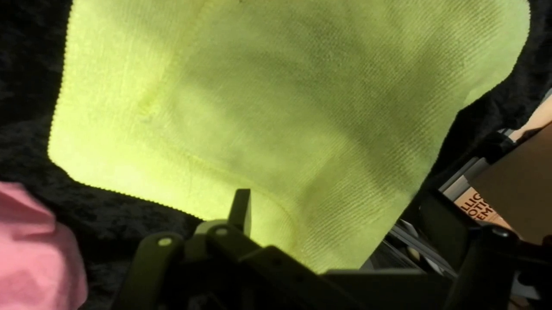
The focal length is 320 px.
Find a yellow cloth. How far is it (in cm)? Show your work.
Location: (288, 98)
Opposite edges: (51, 135), (444, 135)
Span in pixels = 444 − 51 = 393 px
Physical span ≈ 20.2 cm
Depth = focal length × physical span ÷ span in pixels = 320 × 20.2 ÷ 393 = 16.4 cm
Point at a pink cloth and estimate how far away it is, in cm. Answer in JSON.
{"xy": [43, 276], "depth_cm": 19.6}
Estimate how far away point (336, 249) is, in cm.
17.3
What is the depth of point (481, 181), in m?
0.645
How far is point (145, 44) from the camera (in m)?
0.150
